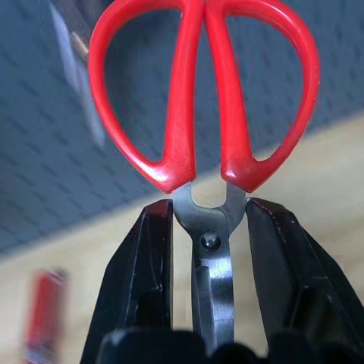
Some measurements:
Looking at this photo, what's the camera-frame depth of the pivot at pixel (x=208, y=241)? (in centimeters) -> 9.8
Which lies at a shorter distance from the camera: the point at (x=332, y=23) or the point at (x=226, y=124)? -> point at (x=226, y=124)
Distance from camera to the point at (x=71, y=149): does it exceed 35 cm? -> No.
